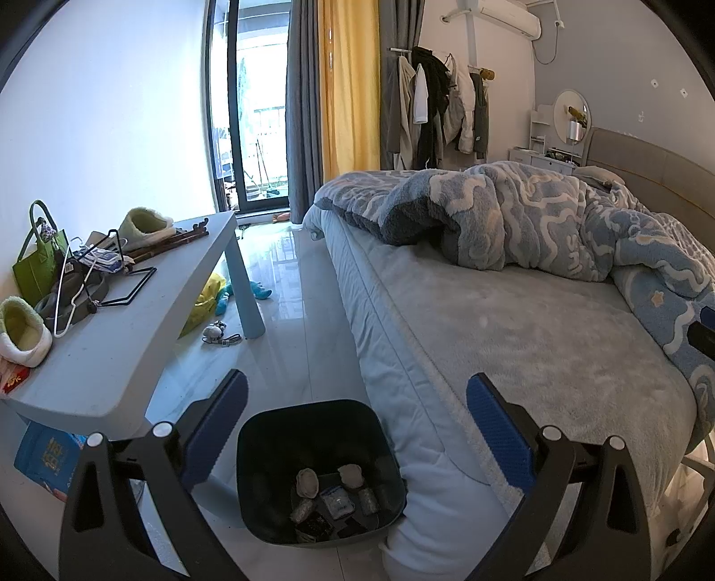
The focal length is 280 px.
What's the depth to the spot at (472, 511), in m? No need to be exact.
It's about 0.16 m away.
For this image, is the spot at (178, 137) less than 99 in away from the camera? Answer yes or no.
Yes.
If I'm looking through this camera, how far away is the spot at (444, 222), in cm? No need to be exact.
It's roughly 41 cm from the lens.
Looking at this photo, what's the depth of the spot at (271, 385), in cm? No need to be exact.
I'd estimate 78 cm.
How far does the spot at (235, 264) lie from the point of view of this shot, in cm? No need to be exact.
The spot at (235, 264) sits about 83 cm away.
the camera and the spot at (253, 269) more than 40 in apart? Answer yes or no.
Yes.
